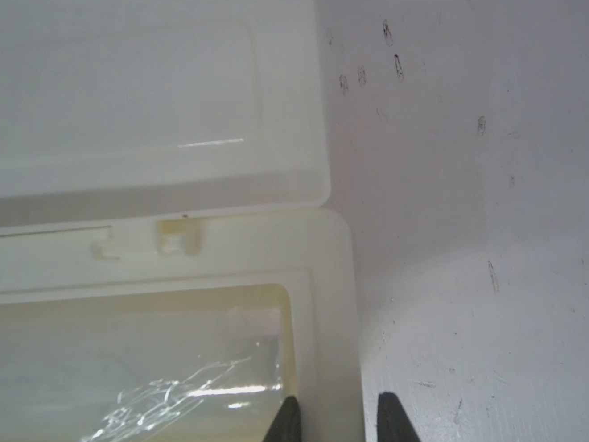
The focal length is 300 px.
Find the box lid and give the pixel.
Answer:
(94, 78)

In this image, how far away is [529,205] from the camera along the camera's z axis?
6.04 inches

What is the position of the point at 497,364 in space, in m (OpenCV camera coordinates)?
(0.108, 0.071, 0.151)

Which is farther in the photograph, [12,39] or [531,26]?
[531,26]

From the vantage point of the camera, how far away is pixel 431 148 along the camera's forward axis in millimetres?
161

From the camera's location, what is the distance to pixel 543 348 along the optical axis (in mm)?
149

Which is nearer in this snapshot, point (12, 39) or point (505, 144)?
point (12, 39)

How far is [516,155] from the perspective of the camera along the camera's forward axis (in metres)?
0.155

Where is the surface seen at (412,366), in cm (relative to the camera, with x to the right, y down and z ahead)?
(6.4, 7.3, 15.5)

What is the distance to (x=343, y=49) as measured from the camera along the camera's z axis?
165 millimetres

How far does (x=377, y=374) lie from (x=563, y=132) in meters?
0.155

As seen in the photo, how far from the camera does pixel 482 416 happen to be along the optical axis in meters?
0.150

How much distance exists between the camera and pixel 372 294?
0.159m

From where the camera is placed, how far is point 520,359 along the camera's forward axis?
15.0 cm

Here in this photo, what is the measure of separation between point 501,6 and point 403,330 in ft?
0.559

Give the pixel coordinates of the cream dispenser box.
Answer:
(103, 258)

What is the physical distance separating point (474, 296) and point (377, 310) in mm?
52
